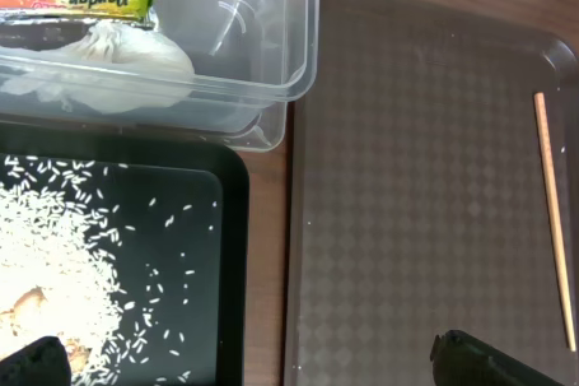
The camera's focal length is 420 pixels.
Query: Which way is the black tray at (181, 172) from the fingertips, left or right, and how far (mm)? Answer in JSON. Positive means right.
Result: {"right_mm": -48}
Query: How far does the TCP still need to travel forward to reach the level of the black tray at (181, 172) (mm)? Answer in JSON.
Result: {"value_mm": 214}
